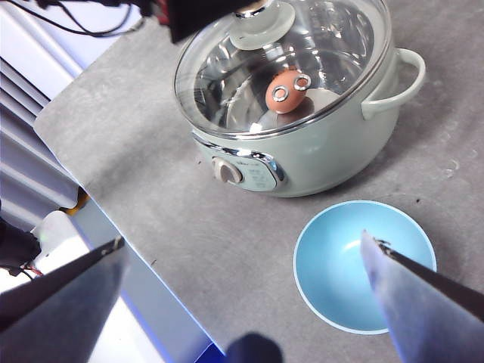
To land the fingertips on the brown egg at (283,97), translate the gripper 35 millimeters right, 27 millimeters up and 223 millimeters forward.
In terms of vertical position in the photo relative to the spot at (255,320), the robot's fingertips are further up.
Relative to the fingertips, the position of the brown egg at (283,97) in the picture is higher.
